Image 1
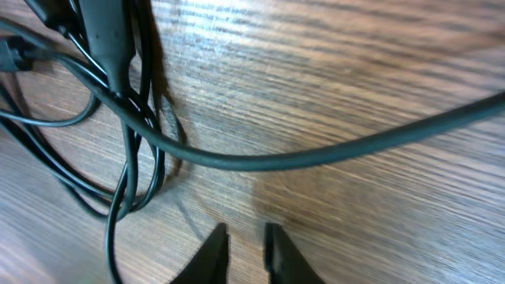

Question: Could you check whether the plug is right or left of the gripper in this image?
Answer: left

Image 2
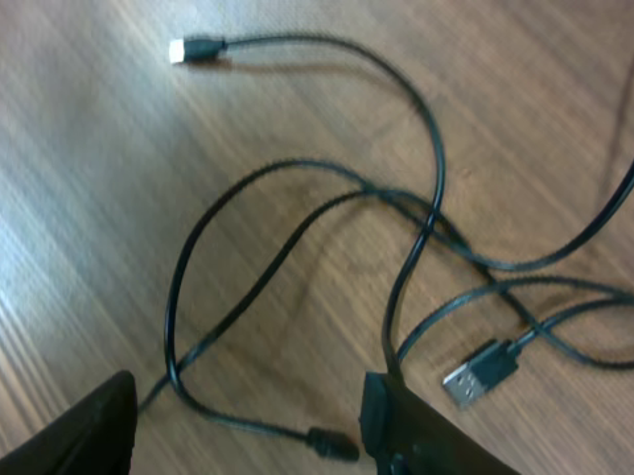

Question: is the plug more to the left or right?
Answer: right

